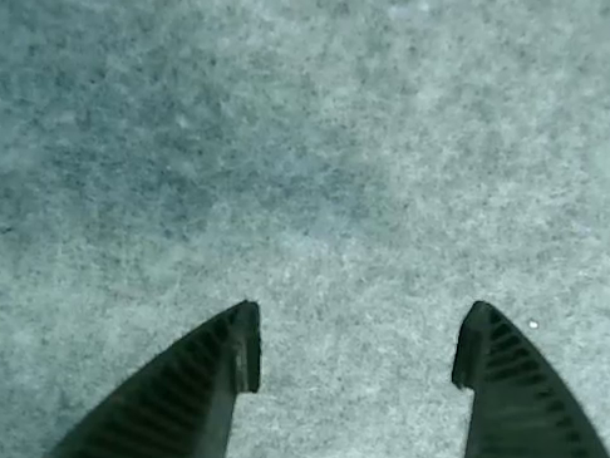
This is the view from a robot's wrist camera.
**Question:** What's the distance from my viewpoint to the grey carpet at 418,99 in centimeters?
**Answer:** ~14.3 centimetres.

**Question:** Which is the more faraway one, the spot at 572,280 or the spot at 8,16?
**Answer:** The spot at 572,280.

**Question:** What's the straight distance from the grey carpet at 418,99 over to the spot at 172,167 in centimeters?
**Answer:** ~6.5 centimetres.

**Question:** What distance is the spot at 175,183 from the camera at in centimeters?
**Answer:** ~14.4 centimetres.

